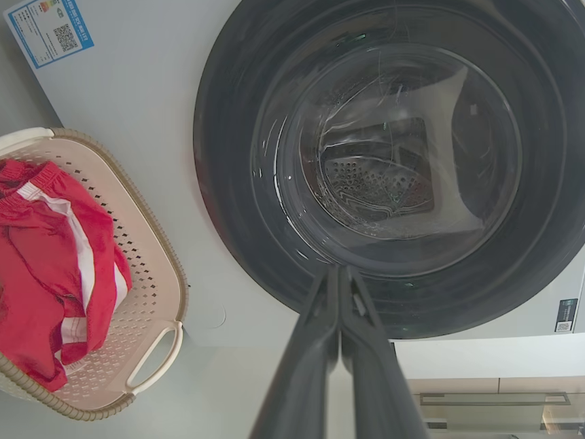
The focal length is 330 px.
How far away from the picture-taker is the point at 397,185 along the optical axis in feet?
1.393

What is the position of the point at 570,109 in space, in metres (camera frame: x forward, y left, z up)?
(0.270, -0.249, 0.100)

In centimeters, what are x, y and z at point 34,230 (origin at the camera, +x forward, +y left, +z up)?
(38.3, 27.7, -1.3)

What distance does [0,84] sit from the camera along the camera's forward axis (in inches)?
16.60

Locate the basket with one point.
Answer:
(155,358)

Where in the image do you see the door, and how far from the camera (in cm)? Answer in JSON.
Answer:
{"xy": [577, 148], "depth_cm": 27.7}

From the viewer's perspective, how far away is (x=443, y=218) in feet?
1.340

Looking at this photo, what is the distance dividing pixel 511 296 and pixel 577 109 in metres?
0.210

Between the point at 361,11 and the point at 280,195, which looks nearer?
the point at 361,11

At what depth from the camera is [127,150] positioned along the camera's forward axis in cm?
42.8

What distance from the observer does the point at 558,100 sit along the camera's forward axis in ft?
0.897

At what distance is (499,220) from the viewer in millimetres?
355

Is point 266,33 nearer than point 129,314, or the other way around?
point 266,33

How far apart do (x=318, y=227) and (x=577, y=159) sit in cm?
30.4

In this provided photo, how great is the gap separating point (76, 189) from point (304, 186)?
0.852 ft

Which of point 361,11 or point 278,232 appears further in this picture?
point 278,232

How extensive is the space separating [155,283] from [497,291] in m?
0.436

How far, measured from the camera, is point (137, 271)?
0.451 metres

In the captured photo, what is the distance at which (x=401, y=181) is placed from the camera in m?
0.421
